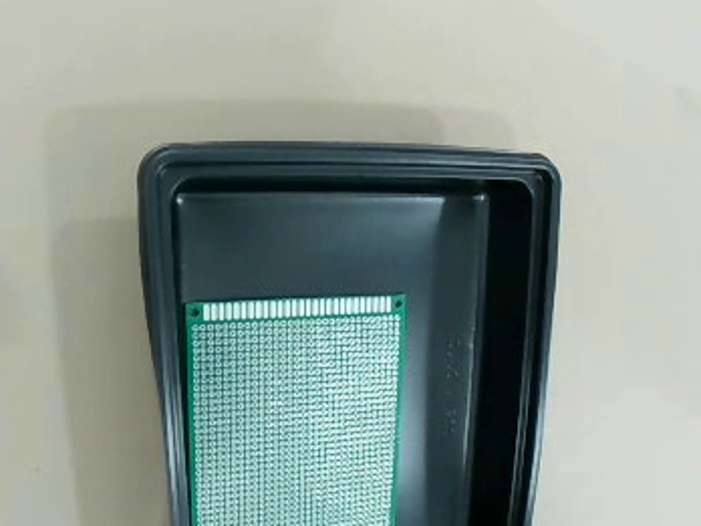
- how far away is the surface at <226, 224> from the camera in this shot
Use mm. Digits only.
= 226
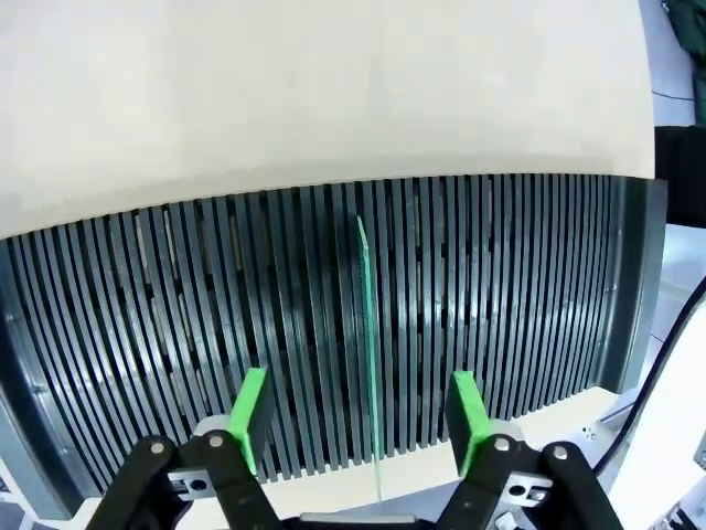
- how far away is the surface at <312, 71> from the camera in this shot
Use mm. Digits only.
= 193
